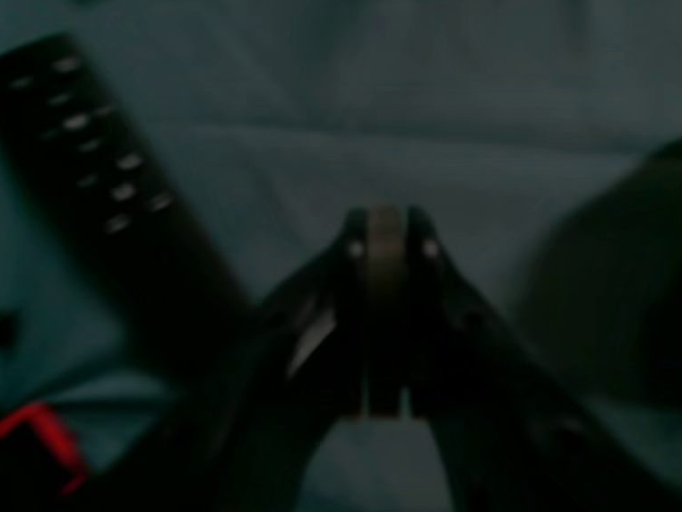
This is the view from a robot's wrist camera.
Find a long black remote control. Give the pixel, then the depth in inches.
(x=99, y=193), 8 inches
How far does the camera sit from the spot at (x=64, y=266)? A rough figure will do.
8 inches from the camera.
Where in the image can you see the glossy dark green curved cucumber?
I don't see any glossy dark green curved cucumber in this image.
